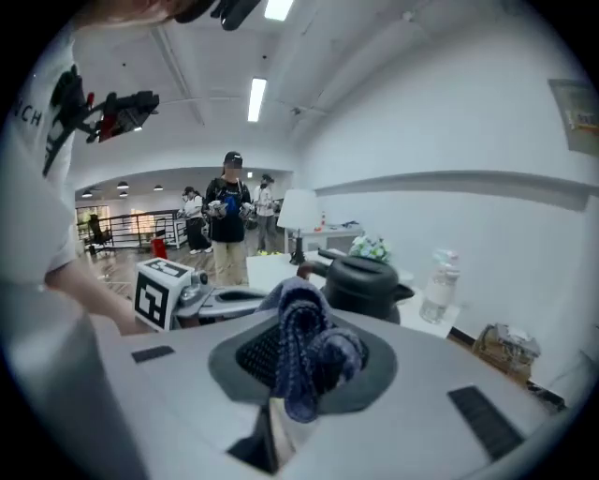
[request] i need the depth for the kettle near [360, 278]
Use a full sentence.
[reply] Relative to the camera, the kettle near [360, 278] sits at a depth of 5.6 inches.
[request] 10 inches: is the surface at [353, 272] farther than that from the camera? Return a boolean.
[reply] false
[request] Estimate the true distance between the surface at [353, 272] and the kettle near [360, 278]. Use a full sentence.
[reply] The real-world distance between the surface at [353, 272] and the kettle near [360, 278] is approximately 0.5 inches.
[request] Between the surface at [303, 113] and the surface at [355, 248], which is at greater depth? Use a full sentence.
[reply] In this photo, of the surface at [303, 113] and the surface at [355, 248], the more distant one is the surface at [303, 113].
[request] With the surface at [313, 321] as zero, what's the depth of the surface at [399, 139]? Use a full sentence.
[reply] From the camera, the surface at [399, 139] is more distant than the surface at [313, 321] by 45.8 inches.
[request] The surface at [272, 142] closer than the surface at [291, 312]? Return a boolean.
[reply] false
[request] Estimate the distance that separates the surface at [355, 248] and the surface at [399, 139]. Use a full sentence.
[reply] The 3D distance between the surface at [355, 248] and the surface at [399, 139] comes to 63.0 inches.
